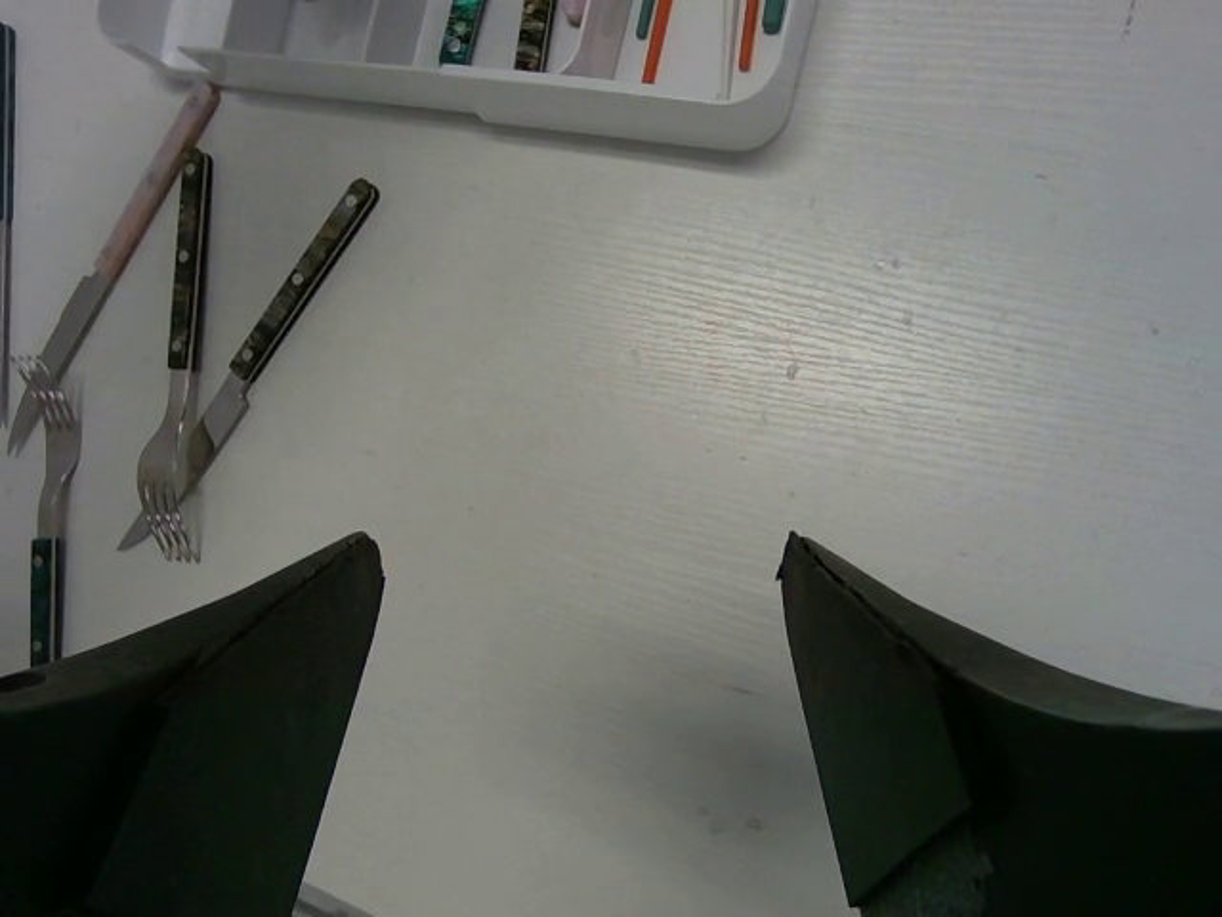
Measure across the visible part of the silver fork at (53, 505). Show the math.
Physical span ≈ 14.8 cm
Endpoints: (45, 367), (61, 632)
Apparent span = sqrt((61 - 45)^2 + (632 - 367)^2) = 265 px
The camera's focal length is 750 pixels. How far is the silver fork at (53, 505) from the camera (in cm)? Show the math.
Depth = focal length * physical span / apparent span = 750 * 14.8 / 265 = 41.9 cm
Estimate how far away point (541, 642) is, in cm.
32.4
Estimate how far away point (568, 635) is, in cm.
32.1
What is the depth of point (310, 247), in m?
0.358
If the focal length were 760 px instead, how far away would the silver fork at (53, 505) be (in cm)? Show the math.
Depth = focal length * physical span / apparent span = 760 * 14.8 / 265 = 42.4 cm
